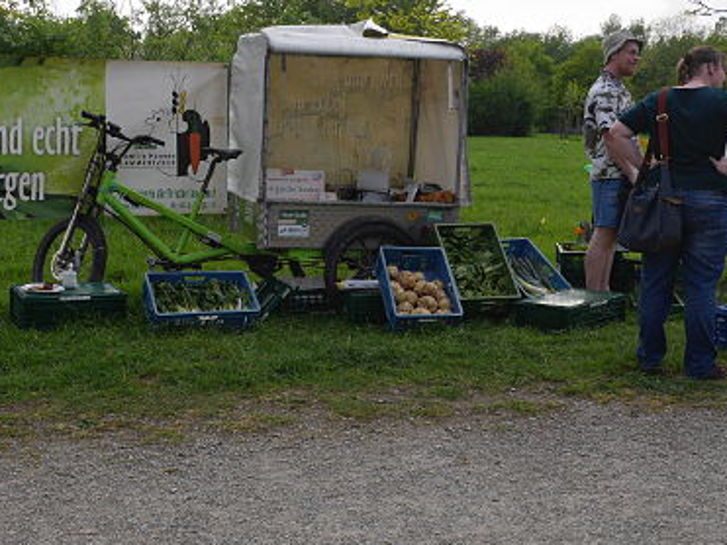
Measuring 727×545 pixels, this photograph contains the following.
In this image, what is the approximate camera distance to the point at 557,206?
63.0 feet

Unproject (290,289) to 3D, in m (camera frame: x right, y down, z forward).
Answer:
(-0.56, 0.13, 9.17)

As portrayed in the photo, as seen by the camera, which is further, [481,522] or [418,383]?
[418,383]

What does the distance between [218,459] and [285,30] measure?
468 cm

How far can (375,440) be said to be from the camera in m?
6.20

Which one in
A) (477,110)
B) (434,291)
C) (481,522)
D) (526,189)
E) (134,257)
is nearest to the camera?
(481,522)

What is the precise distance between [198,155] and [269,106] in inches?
33.1

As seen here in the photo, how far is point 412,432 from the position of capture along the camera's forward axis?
6360 millimetres

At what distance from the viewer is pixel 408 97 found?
10851 millimetres

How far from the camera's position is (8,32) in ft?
93.6

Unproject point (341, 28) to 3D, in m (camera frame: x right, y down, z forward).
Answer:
(-0.18, -1.99, 9.76)

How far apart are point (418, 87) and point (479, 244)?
1.97m

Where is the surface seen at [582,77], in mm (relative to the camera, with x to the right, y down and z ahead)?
(12762, -11344, 70236)

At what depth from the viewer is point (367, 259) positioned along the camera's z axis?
943cm

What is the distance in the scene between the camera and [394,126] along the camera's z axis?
10884 millimetres

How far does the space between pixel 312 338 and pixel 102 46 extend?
1714 centimetres

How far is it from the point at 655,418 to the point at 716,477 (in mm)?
1052

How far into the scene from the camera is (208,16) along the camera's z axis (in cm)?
2469

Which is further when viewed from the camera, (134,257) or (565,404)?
(134,257)

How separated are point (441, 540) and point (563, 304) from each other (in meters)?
4.28

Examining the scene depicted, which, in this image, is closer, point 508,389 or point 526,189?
point 508,389

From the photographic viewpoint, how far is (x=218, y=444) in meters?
6.05

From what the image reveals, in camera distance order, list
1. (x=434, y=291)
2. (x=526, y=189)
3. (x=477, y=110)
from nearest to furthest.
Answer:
(x=434, y=291) < (x=526, y=189) < (x=477, y=110)
